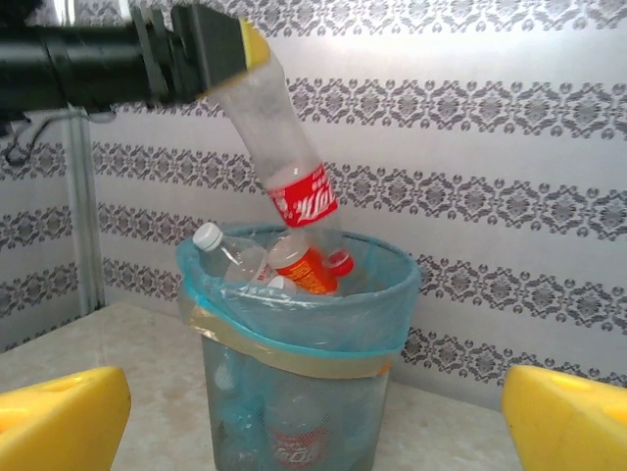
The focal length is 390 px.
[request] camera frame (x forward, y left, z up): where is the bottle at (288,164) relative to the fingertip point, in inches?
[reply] (10.4, 0.9, 4.1)
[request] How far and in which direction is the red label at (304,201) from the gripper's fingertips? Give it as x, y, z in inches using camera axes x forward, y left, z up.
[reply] (11.1, 0.4, 2.8)
